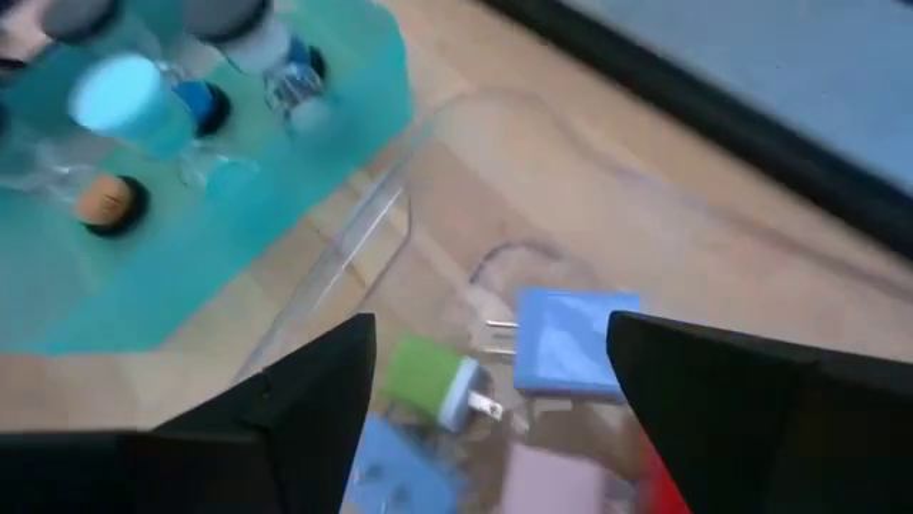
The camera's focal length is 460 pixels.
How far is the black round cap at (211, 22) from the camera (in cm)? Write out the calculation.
Real span ≈ 3.8 cm
Edges: (183, 22), (260, 22)
Span in pixels = 260 - 183 = 77 px
Depth = focal length × real span / span in pixels = 460 × 3.8 / 77 = 22.7 cm
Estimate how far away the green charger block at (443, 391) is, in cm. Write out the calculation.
Real span ≈ 2.9 cm
Edges: (431, 417), (462, 355)
Span in pixels = √((462 - 431)² + (417 - 355)²) = 69 px
Depth = focal length × real span / span in pixels = 460 × 2.9 / 69 = 19.3 cm
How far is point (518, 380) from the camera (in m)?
0.202
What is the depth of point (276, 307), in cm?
27.3
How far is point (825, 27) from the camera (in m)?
0.266
